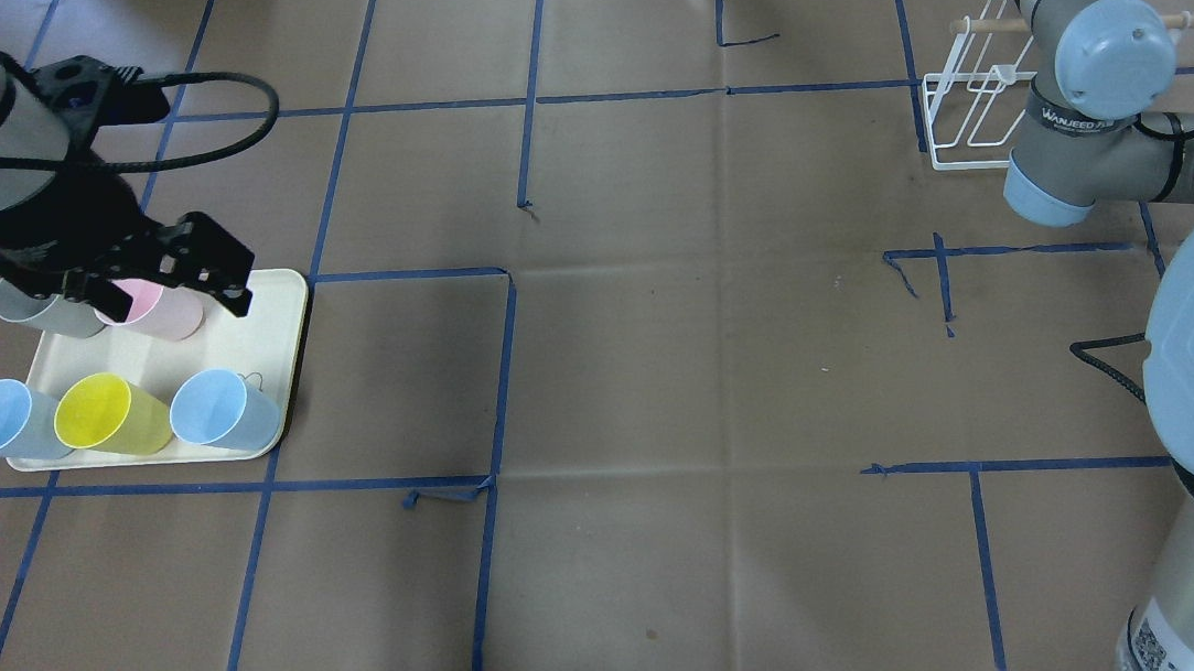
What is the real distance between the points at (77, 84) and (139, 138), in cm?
64.4
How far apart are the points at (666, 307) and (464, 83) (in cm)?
42.1
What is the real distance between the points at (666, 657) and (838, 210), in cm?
50.8
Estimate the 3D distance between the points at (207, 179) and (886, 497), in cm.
90.6
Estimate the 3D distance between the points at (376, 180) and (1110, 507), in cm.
89.9
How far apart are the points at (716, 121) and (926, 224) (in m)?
0.285
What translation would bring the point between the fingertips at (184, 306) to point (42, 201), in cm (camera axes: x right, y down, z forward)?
2.0, -6.6, -14.7
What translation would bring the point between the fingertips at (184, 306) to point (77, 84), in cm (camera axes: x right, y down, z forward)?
0.9, -14.1, -10.9
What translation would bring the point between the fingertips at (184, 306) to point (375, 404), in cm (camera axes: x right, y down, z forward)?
3.3, 11.8, 25.6
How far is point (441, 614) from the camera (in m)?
0.744
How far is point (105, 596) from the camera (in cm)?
77.2
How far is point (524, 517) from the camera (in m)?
0.778
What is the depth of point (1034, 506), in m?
0.758
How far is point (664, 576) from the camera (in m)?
0.748
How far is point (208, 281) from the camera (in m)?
0.530
